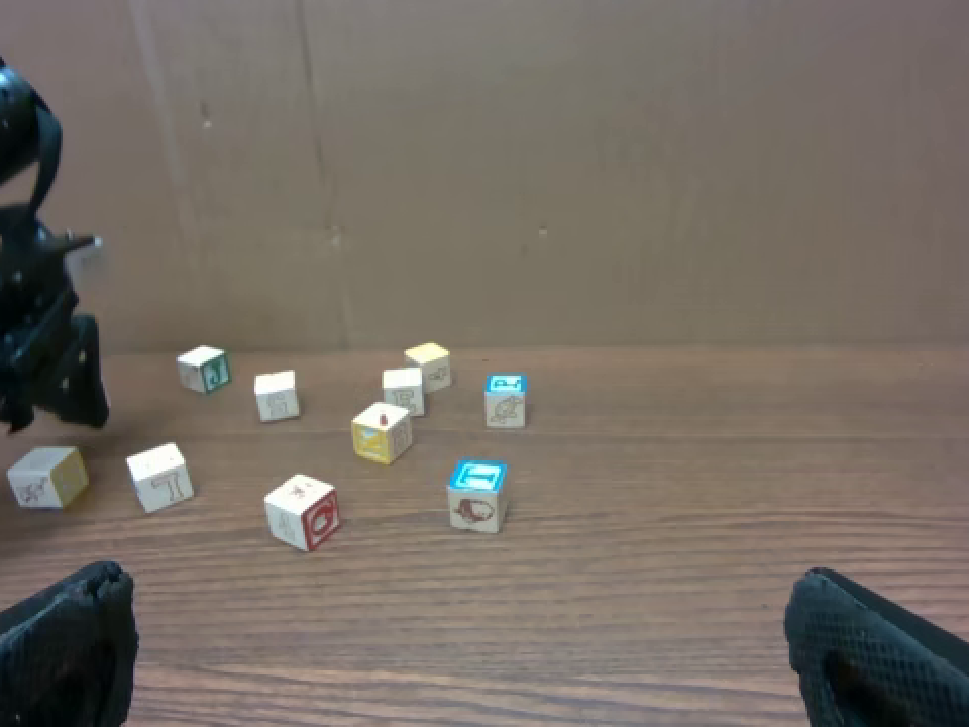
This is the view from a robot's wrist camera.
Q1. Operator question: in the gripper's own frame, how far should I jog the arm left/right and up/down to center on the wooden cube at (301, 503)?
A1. Left by 10.3 centimetres; down by 16.1 centimetres.

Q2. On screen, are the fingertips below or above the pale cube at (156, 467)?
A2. Below.

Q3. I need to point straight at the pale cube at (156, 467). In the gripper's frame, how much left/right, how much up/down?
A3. Left by 21.0 centimetres; down by 16.8 centimetres.

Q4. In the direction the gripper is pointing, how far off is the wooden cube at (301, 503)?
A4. Roughly 23.8 centimetres.

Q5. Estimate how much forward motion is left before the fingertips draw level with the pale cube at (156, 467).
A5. Roughly 28.3 centimetres.

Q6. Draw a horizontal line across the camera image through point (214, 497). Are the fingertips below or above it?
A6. Below.

